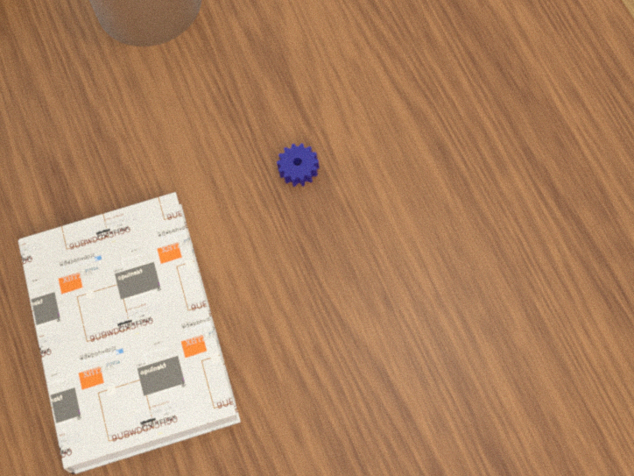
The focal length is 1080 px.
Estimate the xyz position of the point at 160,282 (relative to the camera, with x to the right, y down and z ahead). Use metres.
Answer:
(-0.110, 0.031, 0.756)

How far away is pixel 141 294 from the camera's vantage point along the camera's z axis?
75.4cm

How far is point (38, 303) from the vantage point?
0.757 metres

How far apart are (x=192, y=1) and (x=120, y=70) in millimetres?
79

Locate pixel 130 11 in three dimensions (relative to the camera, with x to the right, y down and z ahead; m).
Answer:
(-0.142, -0.171, 0.818)

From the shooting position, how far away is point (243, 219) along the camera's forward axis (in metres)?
0.794

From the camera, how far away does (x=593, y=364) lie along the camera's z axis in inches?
28.75

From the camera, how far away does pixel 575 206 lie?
77.7 centimetres

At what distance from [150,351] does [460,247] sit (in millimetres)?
231

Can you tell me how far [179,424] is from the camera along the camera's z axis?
0.715m

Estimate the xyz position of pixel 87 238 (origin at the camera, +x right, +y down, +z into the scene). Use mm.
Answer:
(-165, 0, 775)

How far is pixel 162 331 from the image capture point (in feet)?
2.433

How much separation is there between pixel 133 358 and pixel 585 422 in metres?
0.308

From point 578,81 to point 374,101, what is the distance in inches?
6.14

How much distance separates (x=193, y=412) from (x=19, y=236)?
20.2cm

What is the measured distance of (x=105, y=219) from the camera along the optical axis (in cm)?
77.9

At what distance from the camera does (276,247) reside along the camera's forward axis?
78.3cm

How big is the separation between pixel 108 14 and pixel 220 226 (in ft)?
0.624
